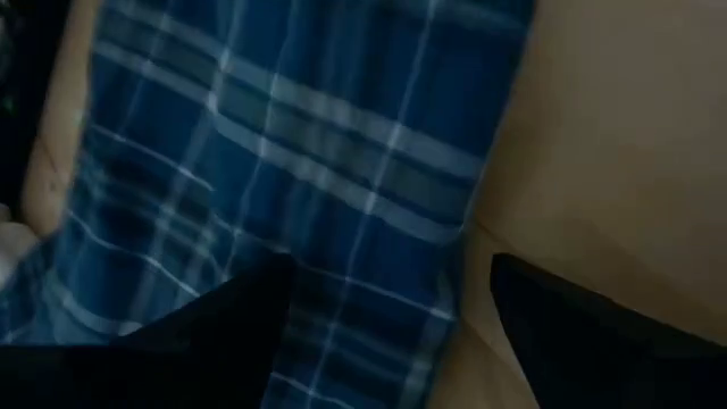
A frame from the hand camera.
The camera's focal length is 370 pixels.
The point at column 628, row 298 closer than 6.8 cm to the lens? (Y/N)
N.

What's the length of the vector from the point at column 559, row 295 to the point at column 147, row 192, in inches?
5.8 in.

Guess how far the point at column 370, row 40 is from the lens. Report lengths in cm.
10.3 cm.

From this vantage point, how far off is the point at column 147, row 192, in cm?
14.5 cm.

